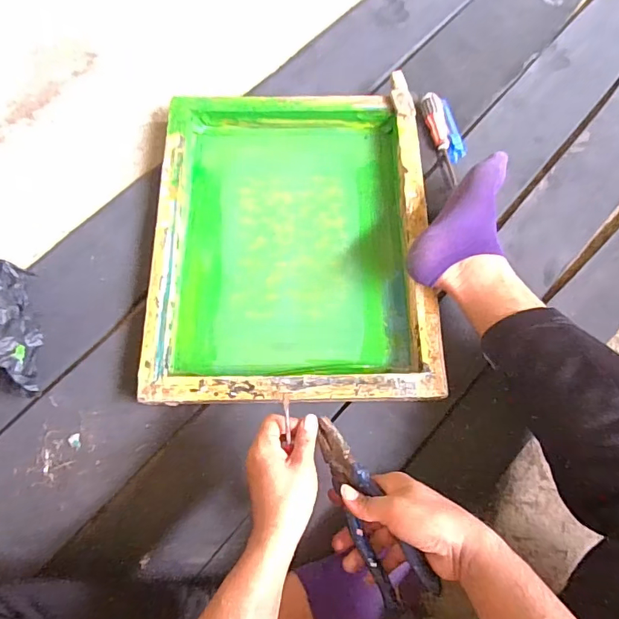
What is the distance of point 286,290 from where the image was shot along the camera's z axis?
712 mm

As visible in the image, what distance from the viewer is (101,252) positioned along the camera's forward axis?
725 millimetres

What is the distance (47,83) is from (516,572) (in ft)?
3.304

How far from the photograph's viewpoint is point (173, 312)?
0.658 m

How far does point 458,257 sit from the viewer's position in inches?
24.27

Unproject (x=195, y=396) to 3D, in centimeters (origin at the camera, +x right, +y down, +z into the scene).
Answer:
(-14.9, 11.4, 59.9)

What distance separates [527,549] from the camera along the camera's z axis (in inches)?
23.66

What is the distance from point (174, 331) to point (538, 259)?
0.577m

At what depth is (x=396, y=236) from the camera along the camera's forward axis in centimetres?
71.8

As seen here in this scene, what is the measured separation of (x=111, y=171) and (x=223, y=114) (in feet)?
0.812

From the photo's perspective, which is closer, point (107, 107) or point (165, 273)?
point (165, 273)

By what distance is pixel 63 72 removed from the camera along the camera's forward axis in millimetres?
837

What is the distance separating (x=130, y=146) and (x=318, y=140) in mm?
359

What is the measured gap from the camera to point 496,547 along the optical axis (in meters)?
0.386

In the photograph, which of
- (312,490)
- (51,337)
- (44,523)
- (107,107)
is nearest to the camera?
(312,490)

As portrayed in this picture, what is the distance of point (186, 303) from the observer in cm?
67.9

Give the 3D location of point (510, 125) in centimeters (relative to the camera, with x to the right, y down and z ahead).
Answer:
(35.4, -32.4, 80.5)

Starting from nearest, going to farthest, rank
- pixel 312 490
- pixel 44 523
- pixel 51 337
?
pixel 312 490 → pixel 44 523 → pixel 51 337

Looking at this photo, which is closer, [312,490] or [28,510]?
[312,490]

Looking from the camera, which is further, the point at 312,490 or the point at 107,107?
the point at 107,107

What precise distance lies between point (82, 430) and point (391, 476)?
41.7 centimetres

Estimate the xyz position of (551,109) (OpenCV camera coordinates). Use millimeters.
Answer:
(431, -357, 813)

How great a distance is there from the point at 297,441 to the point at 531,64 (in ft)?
2.656
